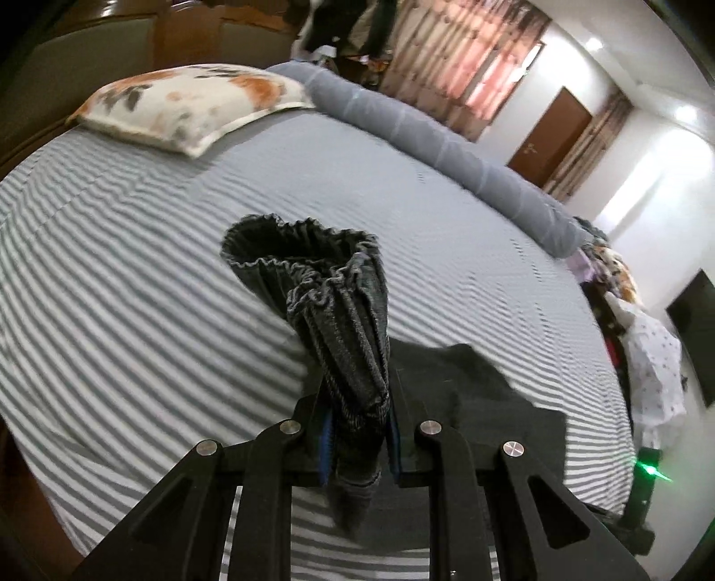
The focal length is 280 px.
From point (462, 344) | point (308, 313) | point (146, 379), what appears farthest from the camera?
point (462, 344)

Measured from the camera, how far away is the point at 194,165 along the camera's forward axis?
0.34 metres

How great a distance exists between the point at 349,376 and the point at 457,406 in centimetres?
25.7

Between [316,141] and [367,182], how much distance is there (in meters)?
0.19

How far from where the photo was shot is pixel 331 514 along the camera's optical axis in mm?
176

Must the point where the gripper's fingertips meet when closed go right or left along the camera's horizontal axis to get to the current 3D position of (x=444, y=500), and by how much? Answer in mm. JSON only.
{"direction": "right", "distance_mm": 20}

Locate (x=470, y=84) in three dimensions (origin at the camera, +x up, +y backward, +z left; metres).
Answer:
(2.496, -2.234, -1.285)

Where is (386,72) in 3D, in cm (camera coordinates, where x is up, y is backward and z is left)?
(265.1, -234.9, -32.0)

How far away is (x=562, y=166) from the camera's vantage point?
253.8 centimetres

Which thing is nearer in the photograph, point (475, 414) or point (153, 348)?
point (153, 348)

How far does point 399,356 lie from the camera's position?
0.30 meters

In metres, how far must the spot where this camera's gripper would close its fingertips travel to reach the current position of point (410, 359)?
0.18

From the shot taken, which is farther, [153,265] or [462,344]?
[462,344]

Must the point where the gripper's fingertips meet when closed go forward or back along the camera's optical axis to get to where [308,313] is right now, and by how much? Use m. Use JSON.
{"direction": "back", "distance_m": 0.051}

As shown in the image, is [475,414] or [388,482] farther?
[475,414]

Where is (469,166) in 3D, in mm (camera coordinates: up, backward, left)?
(507, -888, -419)

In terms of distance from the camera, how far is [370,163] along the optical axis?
634 millimetres

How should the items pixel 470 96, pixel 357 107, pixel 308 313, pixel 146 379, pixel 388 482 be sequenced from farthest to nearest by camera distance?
pixel 470 96 → pixel 357 107 → pixel 388 482 → pixel 146 379 → pixel 308 313

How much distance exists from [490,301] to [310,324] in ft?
1.55

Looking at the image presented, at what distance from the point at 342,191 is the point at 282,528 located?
497mm

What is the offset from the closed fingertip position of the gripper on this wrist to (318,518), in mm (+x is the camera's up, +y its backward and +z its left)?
(-141, -40, 32)

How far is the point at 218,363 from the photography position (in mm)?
212

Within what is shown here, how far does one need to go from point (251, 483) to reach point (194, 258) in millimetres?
270

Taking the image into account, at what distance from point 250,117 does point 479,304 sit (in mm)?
586

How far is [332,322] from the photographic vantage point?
0.261ft

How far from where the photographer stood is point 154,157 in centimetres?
31.5

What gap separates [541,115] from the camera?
2272 mm
